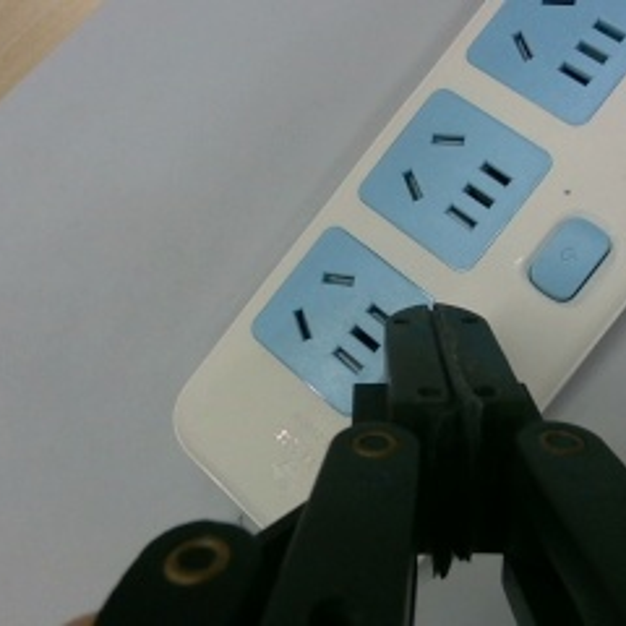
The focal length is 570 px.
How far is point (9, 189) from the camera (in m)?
0.202
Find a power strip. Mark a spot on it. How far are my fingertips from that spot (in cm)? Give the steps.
Where the fingertips would meet: pixel (434, 350), depth: about 11.4 cm
Power strip: pixel (546, 165), depth: about 12.9 cm
Forward = object depth - fingertip depth = 12.9 - 11.4 = 1.5 cm
Right of the fingertips: about 2.7 cm
Down from the fingertips: about -4.1 cm
Distance = sqrt(forward^2 + right^2 + down^2) = sqrt(1.5^2 + 2.7^2 + (-4.1)^2) = 5.1 cm
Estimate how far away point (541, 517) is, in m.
0.064
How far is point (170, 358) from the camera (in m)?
0.177
